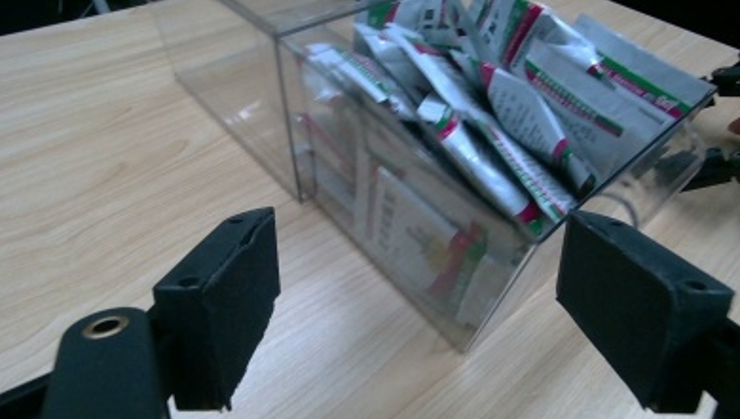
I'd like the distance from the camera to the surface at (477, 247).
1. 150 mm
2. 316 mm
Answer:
1
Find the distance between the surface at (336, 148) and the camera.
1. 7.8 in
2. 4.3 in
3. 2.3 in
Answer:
1
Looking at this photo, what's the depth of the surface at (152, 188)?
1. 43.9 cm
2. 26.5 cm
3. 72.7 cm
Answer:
2
